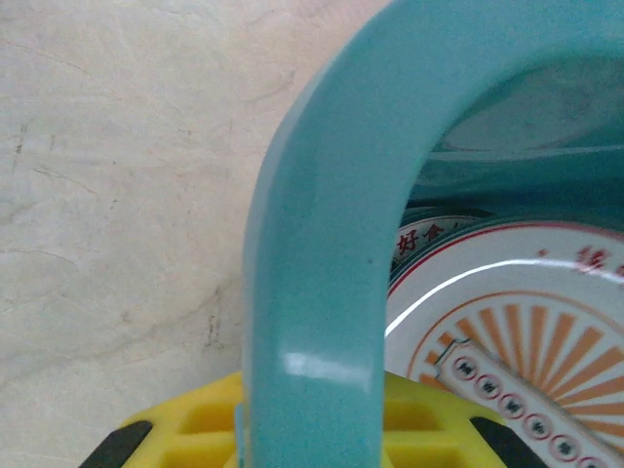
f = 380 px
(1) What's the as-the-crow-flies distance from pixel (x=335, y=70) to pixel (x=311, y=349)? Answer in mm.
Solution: Around 44 mm.
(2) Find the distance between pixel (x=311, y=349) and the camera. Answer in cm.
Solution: Somewhere near 5.5 cm.
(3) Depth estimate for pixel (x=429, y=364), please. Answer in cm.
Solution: I'd say 19.8 cm.
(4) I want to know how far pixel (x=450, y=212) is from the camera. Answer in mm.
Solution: Maybe 212 mm.
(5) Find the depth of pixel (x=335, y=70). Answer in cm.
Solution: The camera is 6.2 cm from pixel (x=335, y=70).
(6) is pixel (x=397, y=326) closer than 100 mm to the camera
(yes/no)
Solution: no
